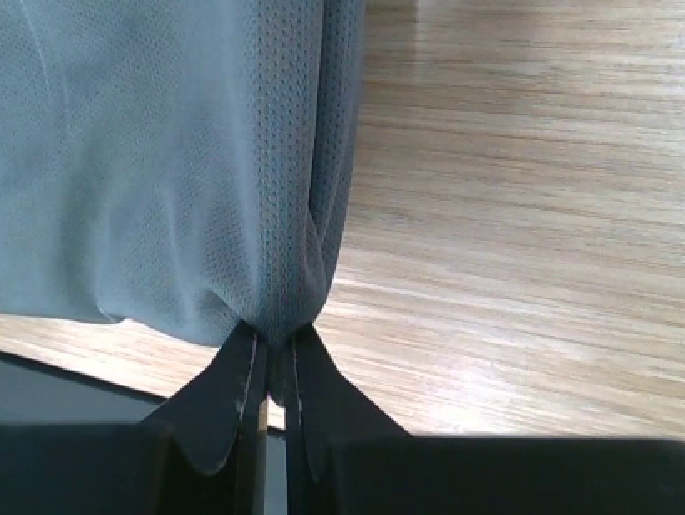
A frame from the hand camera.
Estimate the camera's range to point (497, 149). About 16.1 cm.
How much further from the camera does point (517, 149) appear to be than point (271, 151)? Point (517, 149) sits 3.9 cm further back.
Let me know whether point (395, 97) is farther from the camera than 10 cm. Return a boolean. True
How far off is point (341, 306) from whoever took this picture? Estimated at 20.0 cm.
How far into the scene is point (655, 365), counting from the camera? Around 17.6 cm.
Determine whether point (71, 32) is located at a distance greater than 9 cm from the camera. Return a boolean. True
